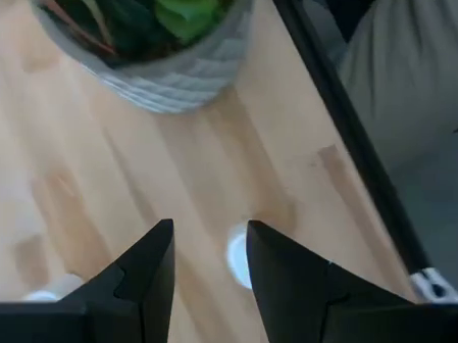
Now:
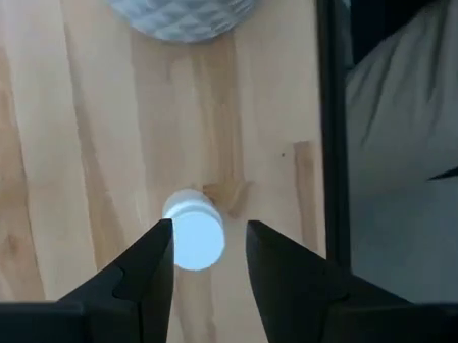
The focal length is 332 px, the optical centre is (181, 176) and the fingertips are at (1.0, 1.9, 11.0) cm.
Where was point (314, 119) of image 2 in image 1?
[328, 124]
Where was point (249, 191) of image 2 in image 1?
[296, 207]
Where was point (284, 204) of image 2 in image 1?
[330, 207]
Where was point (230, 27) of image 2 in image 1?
[227, 83]
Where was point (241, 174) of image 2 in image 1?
[283, 194]
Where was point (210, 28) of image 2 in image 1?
[213, 91]
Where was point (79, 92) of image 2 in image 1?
[128, 175]
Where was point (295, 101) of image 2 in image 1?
[304, 117]
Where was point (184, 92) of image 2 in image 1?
[210, 146]
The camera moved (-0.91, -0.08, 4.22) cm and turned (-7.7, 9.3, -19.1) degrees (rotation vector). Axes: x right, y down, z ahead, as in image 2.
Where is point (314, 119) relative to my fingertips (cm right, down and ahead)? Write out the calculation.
In image 1: (328, 124)
Lens distortion: small
Corrected for the turn = (328, 124) rotated by (7.7, -9.3, 19.1) degrees = (286, 123)
Shift in x = 286 − 314 = -28 px
Pixels from centre = 286 − 181 = 105 px
Depth = (focal length × move right − pixels from centre × move ahead) / shift = (332 × (-0.91) − 105 × 4.22) / (-28) = (-302.12 − 443.1) / (-28) = -745.22 / (-28) = 26.6 cm
Right of the camera = (x − centre x) × depth / focal length = (314 − 181) × 26.6 / 332 = 10.7 cm
Down from the camera = (y − centre y) × depth / focal length = (119 − 176) × 26.6 / 332 = -4.6 cm
Offset = (right, down, depth) − fingertips = (10.7, -4.6, 26.6) − (1.0, 1.9, 11.0) = (9.7, -6.5, 15.6) cm
Between the fingers? no
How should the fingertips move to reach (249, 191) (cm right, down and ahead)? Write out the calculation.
In image 1: (296, 207)
Lens distortion: small
Corrected for the turn = (296, 207) rotated by (7.7, -9.3, 19.1) degrees = (230, 188)
Shift in x = 230 − 249 = -19 px
Pixels from centre = 230 − 181 = 49 px
Depth = (focal length × move right − pixels from centre × move ahead) / shift = (332 × (-0.91) − 49 × 4.22) / (-19) = (-302.12 − 206.78) / (-19) = -508.9 / (-19) = 26.8 cm
Right of the camera = (x − centre x) × depth / focal length = (249 − 181) × 26.8 / 332 = 5.5 cm
Down from the camera = (y − centre y) × depth / focal length = (191 − 176) × 26.8 / 332 = 1.2 cm
Offset = (right, down, depth) − fingertips = (5.5, 1.2, 26.8) − (1.0, 1.9, 11.0) = (4.5, -0.7, 15.8) cm
Between the fingers? no
